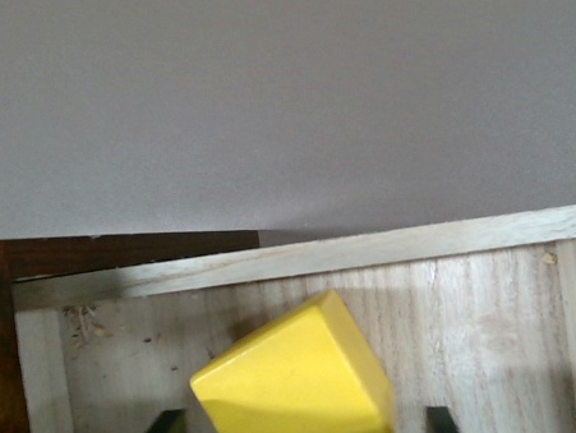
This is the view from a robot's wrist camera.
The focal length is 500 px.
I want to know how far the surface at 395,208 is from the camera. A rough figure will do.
30 centimetres or so.

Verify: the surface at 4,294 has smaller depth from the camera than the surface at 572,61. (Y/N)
Y

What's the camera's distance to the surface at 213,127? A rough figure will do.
I'd say 34 centimetres.

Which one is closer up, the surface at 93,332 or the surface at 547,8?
That would be the surface at 93,332.

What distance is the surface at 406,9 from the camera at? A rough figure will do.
About 30 centimetres from the camera.

